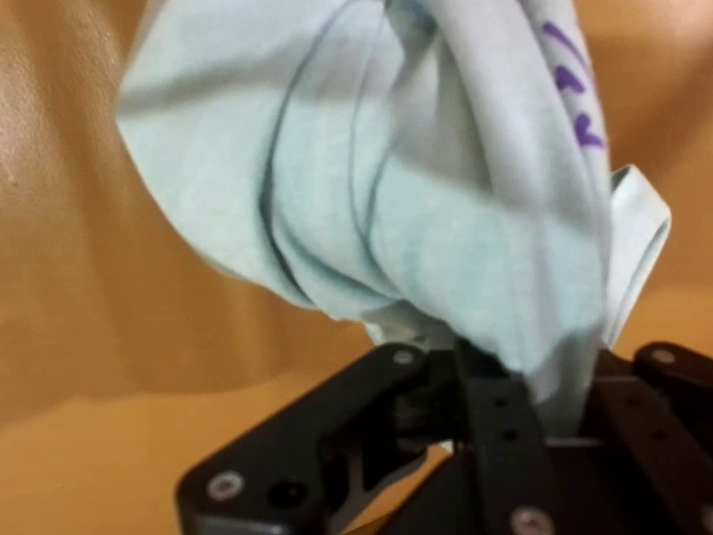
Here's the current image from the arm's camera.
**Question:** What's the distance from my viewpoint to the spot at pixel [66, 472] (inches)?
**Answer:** 13.2

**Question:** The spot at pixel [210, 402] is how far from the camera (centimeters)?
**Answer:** 33.6

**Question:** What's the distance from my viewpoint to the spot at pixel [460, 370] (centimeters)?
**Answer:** 11.5

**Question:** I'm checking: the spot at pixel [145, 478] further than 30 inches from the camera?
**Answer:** No

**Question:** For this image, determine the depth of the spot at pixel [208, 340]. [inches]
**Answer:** 12.5

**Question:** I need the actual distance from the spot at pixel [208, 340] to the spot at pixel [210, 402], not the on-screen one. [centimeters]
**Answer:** 4.4

